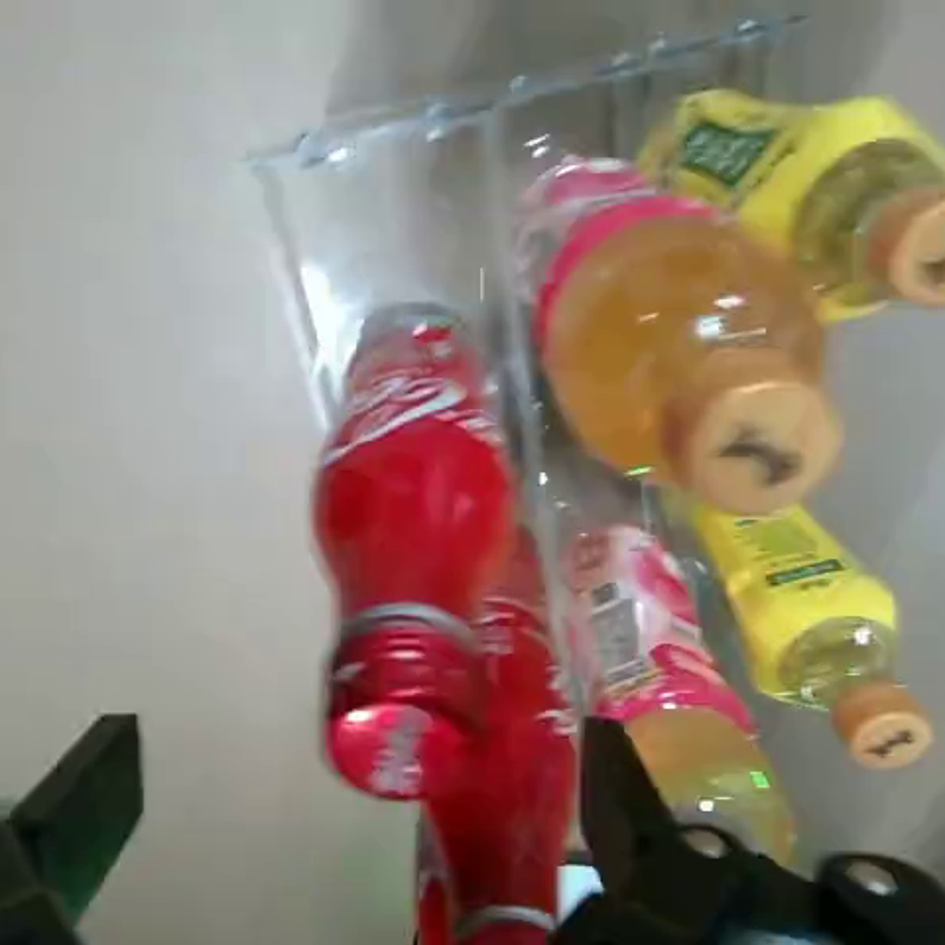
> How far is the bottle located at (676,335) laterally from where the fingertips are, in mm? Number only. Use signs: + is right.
65
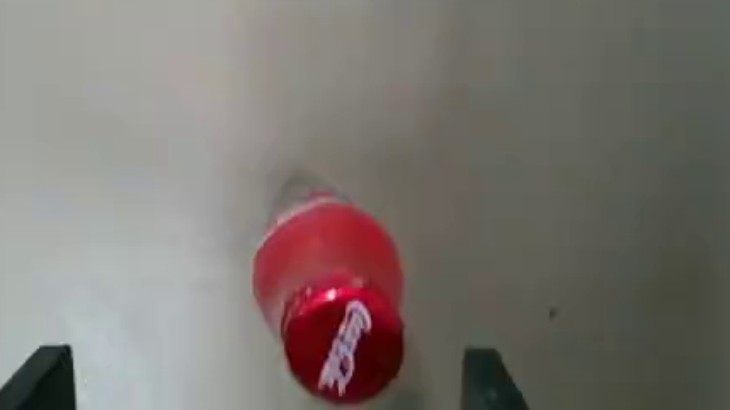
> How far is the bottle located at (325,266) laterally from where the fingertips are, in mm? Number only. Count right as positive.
13
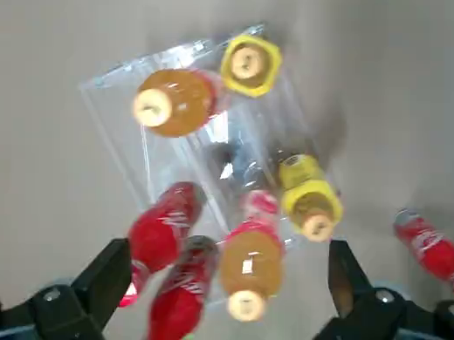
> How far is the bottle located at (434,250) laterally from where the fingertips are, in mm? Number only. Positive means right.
247
